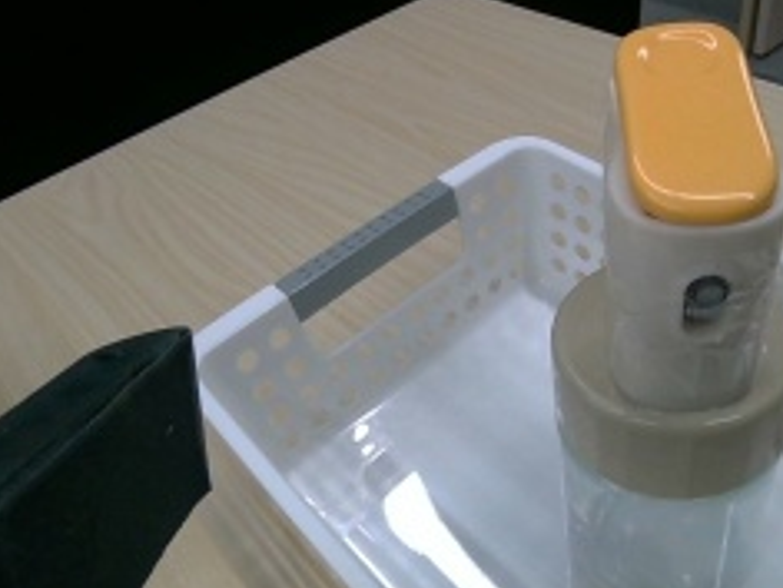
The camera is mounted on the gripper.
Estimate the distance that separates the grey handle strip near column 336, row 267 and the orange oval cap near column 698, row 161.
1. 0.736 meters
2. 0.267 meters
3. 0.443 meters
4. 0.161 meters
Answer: 4
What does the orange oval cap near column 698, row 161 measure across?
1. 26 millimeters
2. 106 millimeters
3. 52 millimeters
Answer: 1
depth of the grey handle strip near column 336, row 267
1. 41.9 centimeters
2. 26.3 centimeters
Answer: 2
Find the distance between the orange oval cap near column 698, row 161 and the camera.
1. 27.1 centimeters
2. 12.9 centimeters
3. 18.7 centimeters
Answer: 2
